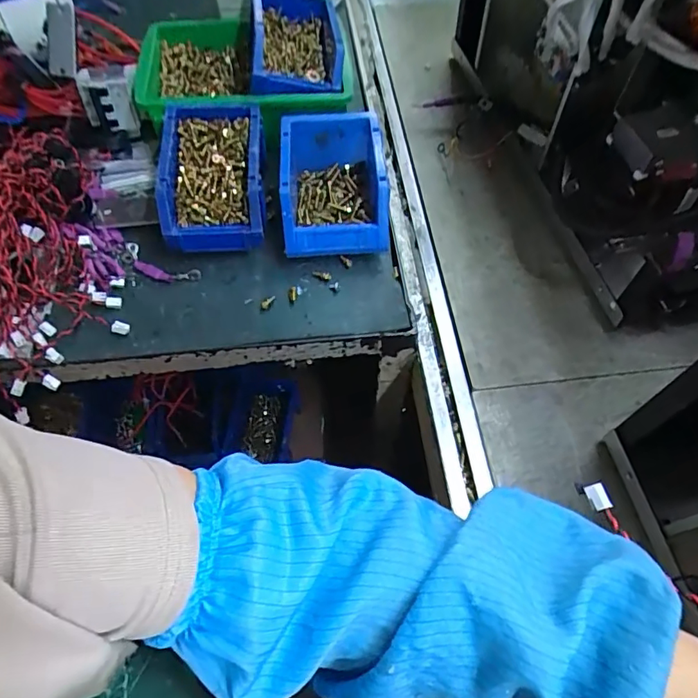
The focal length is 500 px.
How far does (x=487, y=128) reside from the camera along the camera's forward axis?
66.1 centimetres

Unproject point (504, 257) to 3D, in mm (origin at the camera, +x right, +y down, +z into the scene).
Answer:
(177, -104, 572)

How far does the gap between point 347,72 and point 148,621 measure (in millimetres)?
661

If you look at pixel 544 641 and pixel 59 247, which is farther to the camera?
pixel 59 247

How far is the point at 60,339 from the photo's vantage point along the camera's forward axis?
482mm

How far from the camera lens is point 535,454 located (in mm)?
461

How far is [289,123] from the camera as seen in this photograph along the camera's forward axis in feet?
1.843

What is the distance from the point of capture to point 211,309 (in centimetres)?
52.0

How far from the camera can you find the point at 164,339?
0.503 m

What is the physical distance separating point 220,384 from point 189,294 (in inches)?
13.89

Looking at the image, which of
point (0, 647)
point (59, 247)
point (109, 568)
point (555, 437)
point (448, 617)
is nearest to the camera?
point (0, 647)

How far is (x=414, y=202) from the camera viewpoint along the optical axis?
2.045 ft

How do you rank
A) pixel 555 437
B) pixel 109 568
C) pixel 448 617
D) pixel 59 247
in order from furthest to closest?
pixel 59 247 → pixel 555 437 → pixel 448 617 → pixel 109 568

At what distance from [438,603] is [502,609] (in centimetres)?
2.6

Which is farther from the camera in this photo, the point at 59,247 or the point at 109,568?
the point at 59,247

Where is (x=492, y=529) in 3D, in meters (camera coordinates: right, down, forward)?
(0.067, 0.085, 0.237)

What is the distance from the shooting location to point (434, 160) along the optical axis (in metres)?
0.667

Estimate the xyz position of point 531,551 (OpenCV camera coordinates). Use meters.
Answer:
(0.085, 0.095, 0.235)

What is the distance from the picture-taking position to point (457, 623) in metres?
0.209

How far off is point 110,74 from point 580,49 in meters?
0.518

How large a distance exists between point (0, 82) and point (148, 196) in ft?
0.873

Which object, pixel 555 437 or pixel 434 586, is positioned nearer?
pixel 434 586

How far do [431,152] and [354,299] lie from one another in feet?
0.962
